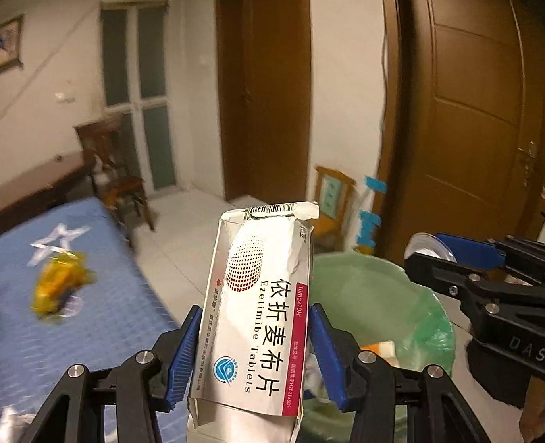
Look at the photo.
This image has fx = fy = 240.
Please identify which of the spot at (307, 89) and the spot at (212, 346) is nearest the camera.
spot at (212, 346)
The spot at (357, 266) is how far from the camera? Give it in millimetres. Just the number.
318
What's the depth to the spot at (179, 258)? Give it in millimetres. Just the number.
1422
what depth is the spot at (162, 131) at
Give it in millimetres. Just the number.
2059
